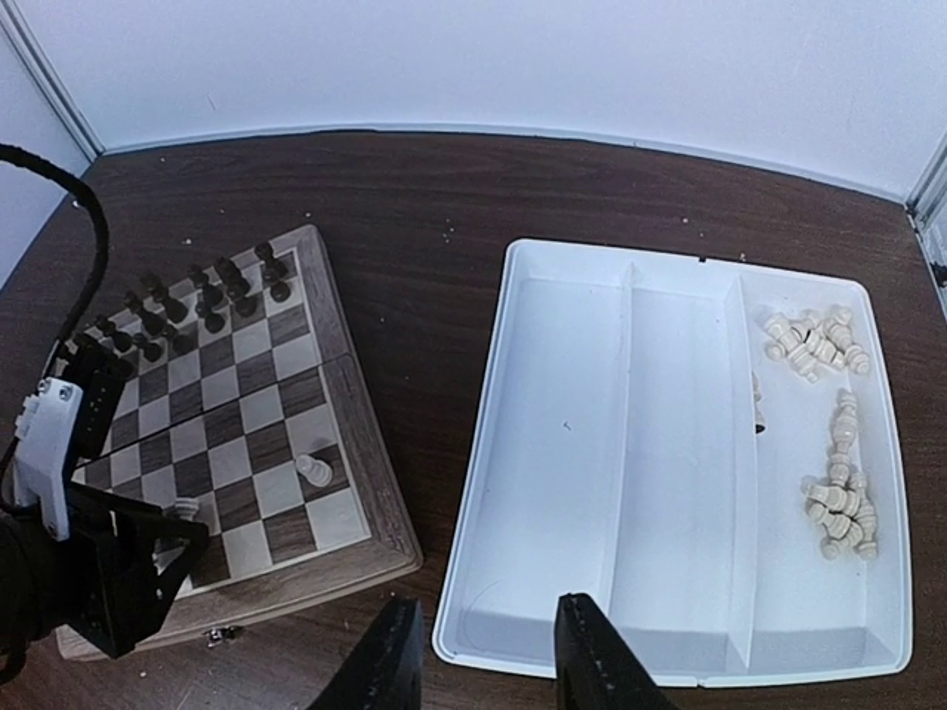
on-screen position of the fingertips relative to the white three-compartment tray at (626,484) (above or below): Below
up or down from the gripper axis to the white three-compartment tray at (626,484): Down
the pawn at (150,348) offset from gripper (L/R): Left by 262 millimeters
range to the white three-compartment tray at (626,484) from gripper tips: 216 millimeters
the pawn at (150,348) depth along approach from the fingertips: 245 millimeters
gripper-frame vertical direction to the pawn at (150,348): Down
